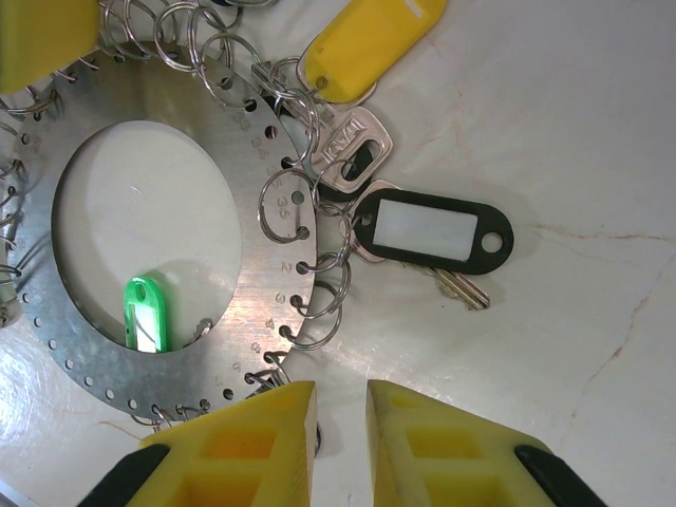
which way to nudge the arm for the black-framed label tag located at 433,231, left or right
right
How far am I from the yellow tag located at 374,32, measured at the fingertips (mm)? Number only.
103
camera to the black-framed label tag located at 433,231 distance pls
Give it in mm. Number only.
129
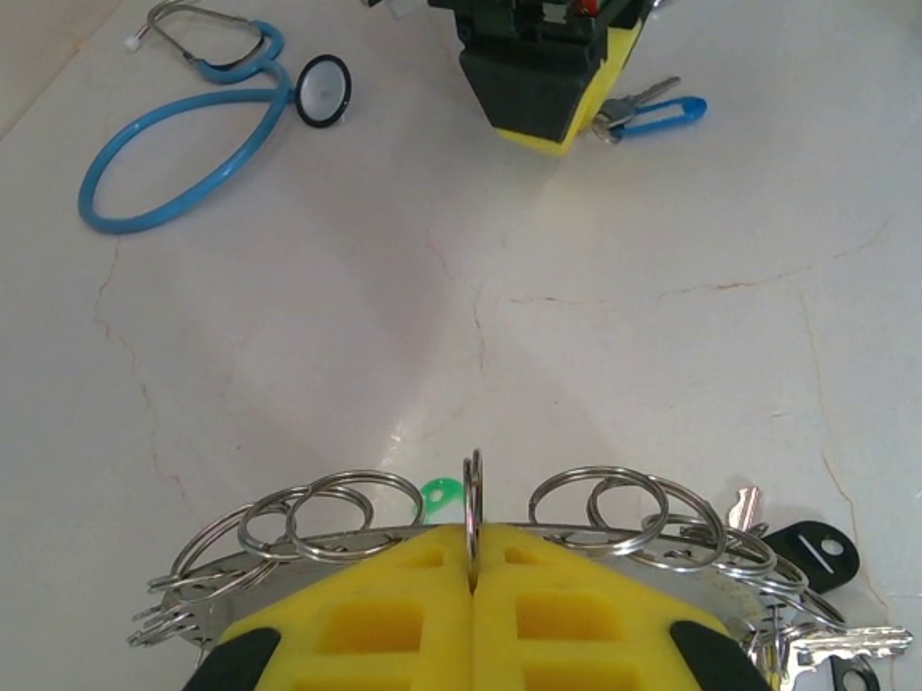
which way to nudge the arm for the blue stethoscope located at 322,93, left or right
left
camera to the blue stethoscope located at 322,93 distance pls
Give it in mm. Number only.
409
